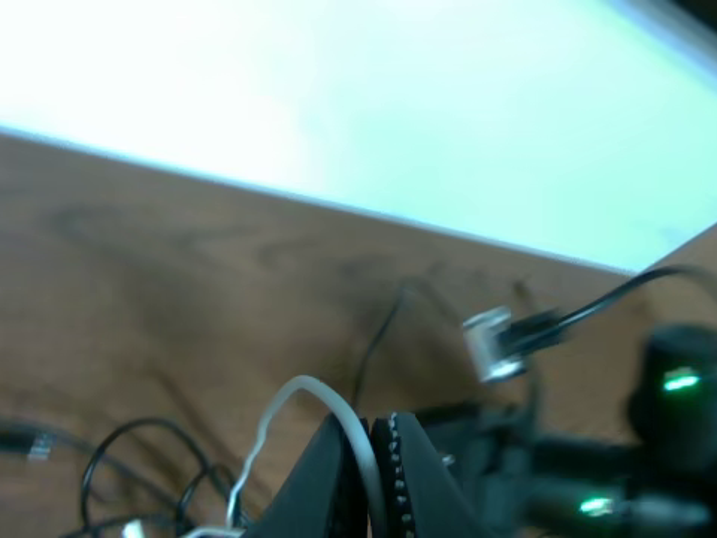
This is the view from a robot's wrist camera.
Distance from camera: which is greater, the surface at (206,413) or the surface at (250,316)?
The surface at (250,316)
Which is at less depth: the surface at (182,351) or the surface at (372,455)?
The surface at (372,455)
quick q: the surface at (124,160) under 100 cm from the cam?
Yes
Range to the surface at (303,411)?
47.6 cm
Where along the depth axis is the surface at (141,109), counting from the camera?
49.7 cm
Find the real distance, not the image one, between the surface at (372,455) and the surface at (124,160).
55.0 cm
